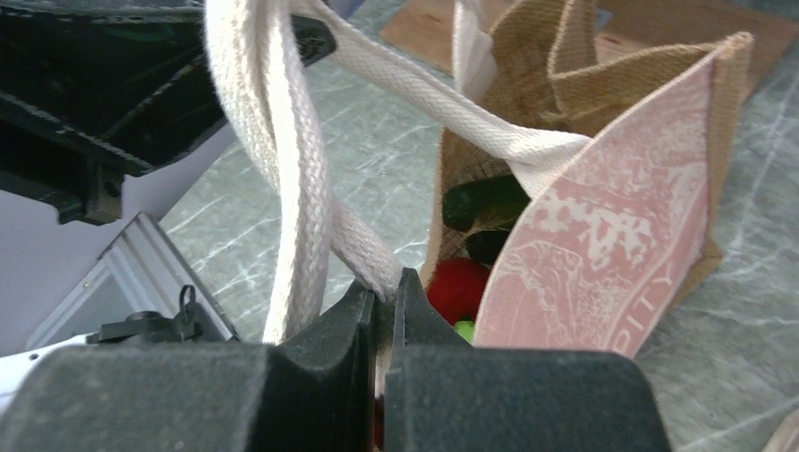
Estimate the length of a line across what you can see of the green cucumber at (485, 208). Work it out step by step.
Actual span ≈ 3.9 cm
Endpoints: (484, 179), (486, 227)
Span in pixels = √((486 − 484)² + (227 − 179)²) = 48 px
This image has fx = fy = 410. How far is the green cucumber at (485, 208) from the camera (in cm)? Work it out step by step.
Distance from the camera = focal length × actual span ÷ span in pixels = 410 × 3.9 ÷ 48 = 33.3 cm
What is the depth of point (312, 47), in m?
0.138
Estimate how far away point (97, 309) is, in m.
0.588
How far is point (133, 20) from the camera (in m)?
0.114
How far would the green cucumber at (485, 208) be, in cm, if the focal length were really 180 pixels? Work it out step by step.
Distance from the camera = focal length × actual span ÷ span in pixels = 180 × 3.9 ÷ 48 = 14.6 cm
